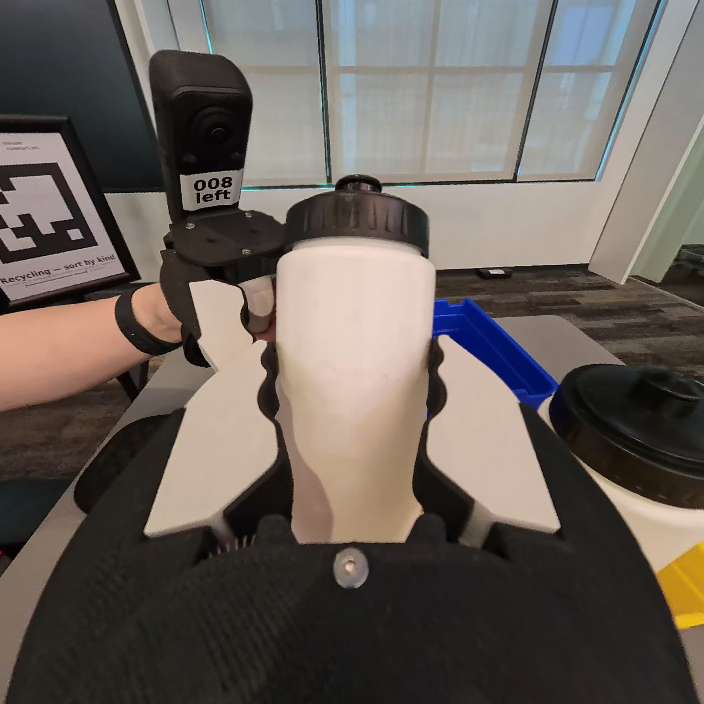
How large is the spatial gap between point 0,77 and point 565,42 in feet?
10.203

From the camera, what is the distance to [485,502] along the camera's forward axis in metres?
0.063

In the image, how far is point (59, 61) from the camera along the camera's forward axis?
35.05 inches

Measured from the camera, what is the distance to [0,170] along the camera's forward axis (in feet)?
1.744

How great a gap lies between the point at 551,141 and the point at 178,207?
3.250 meters

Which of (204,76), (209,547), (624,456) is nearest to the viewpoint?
(209,547)

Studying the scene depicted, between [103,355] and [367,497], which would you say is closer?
[367,497]

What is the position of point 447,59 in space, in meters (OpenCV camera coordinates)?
(0.669, -2.040, 2.140)

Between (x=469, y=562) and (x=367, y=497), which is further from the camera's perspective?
(x=367, y=497)

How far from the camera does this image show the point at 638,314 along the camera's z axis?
2.184 m

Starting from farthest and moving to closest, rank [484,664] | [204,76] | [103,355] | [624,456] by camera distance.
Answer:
[103,355] → [204,76] → [624,456] → [484,664]

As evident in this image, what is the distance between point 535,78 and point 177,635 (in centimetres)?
328.3

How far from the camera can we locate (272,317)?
0.232m

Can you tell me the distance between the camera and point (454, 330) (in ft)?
1.604

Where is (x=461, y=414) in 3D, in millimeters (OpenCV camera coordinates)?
(31, 18, 86)

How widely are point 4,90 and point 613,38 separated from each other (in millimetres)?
3414

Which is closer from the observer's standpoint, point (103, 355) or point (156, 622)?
point (156, 622)

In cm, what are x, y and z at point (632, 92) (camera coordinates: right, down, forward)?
(208.1, -192.5, 225.5)

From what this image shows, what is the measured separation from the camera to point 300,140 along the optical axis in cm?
232.4

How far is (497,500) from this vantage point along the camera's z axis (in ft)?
0.208

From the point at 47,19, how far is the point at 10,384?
1.197 m

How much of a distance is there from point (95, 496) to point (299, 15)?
9.331ft

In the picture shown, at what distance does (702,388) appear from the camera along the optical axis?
0.374ft
